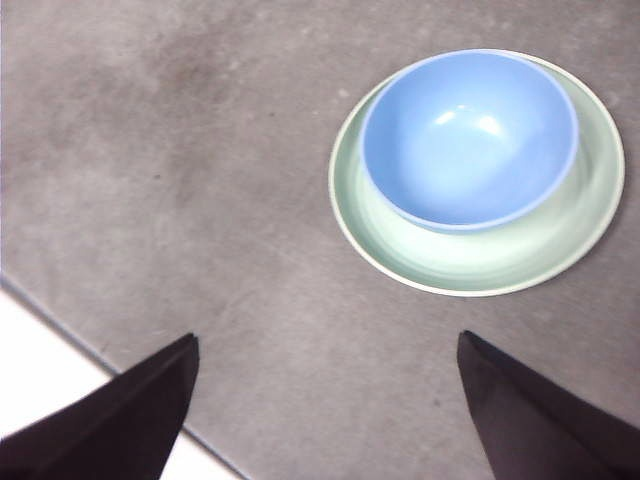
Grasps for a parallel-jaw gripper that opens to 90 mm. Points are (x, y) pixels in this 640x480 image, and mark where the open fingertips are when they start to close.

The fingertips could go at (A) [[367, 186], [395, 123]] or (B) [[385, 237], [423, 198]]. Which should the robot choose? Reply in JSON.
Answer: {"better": "B", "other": "too_narrow"}

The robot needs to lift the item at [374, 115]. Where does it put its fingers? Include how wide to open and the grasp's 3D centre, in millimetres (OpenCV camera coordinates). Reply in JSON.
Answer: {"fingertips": [[505, 123], [598, 129]], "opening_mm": 59, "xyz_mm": [156, -78, 316]}

